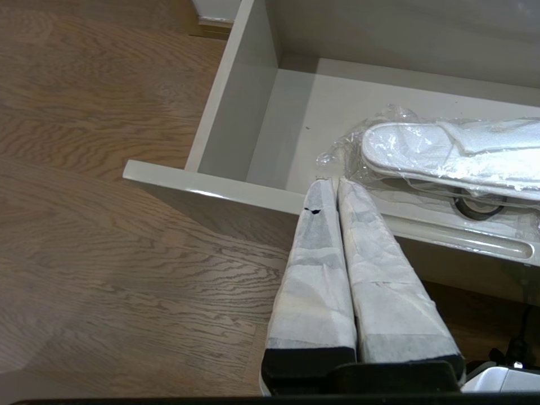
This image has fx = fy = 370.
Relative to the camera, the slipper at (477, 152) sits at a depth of 432 millimetres.
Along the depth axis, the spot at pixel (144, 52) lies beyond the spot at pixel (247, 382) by 350 millimetres.
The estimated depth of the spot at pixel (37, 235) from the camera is 1070 millimetres.
